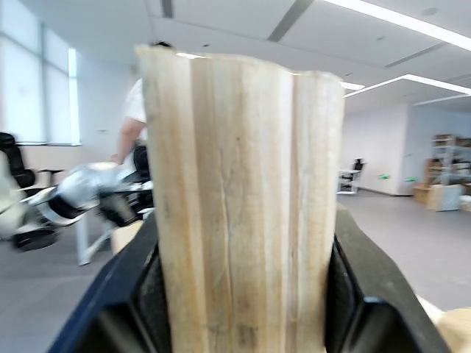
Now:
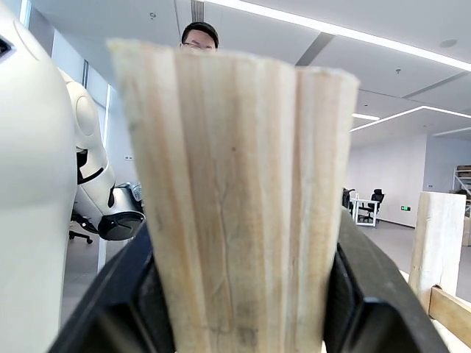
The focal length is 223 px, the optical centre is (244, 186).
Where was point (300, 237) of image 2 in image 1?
moved
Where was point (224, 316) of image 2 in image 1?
moved
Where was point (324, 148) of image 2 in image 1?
moved
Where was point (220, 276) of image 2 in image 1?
moved
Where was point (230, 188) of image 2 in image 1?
moved
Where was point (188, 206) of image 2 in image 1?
moved
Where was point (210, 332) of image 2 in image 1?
moved
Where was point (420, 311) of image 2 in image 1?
on the gripper
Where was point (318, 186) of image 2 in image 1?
moved
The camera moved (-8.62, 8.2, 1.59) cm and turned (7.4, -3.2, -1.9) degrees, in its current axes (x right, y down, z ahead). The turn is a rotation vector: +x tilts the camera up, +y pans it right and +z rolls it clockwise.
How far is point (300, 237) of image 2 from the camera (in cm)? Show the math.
In image 1: it moved, so can't triangulate
Depth ≈ 5.7 cm
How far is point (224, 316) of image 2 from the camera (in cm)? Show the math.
In image 1: it moved, so can't triangulate
Depth ≈ 6.2 cm
